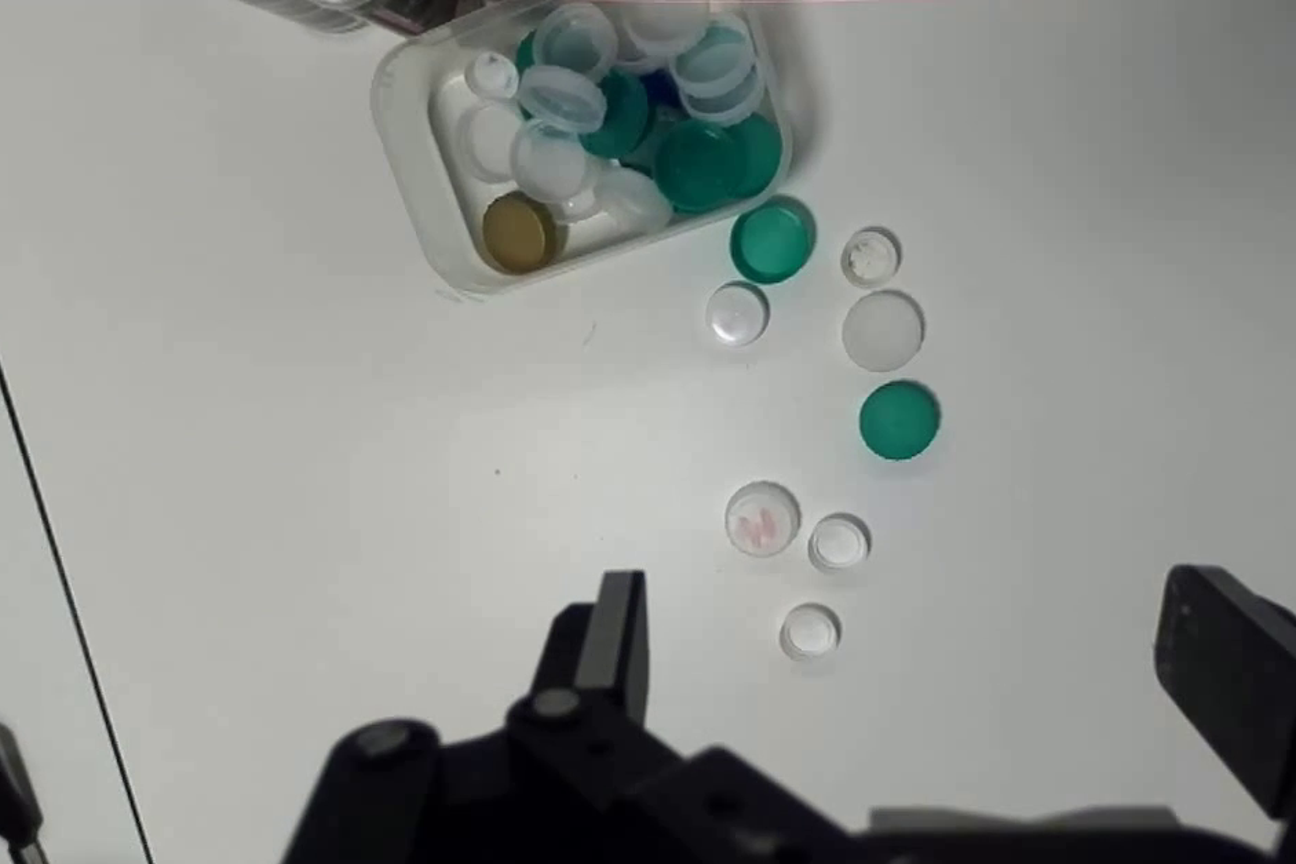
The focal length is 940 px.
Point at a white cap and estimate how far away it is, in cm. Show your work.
Position in the image: (763, 518)
Endpoints: (763, 481), (763, 557)
Span in pixels = 557 − 481 = 76 px
Actual span ≈ 4.2 cm
Depth = focal length × actual span / span in pixels = 940 × 4.2 / 76 = 51.9 cm
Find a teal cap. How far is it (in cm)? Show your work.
Position in the image: (897, 418)
Endpoints: (870, 449), (929, 391)
Span in pixels = √((929 − 870)² + (449 − 391)²) = 83 px
Actual span ≈ 4.2 cm
Depth = focal length × actual span / span in pixels = 940 × 4.2 / 83 = 47.6 cm
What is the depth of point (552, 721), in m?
0.11
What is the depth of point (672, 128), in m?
0.44
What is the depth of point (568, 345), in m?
0.51
